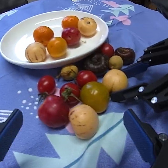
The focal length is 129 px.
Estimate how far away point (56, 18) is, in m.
0.368
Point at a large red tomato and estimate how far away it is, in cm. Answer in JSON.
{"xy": [54, 111], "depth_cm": 14.5}
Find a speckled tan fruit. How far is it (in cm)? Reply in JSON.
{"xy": [84, 121], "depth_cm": 13.0}
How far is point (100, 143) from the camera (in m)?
0.134
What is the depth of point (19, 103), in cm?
18.9
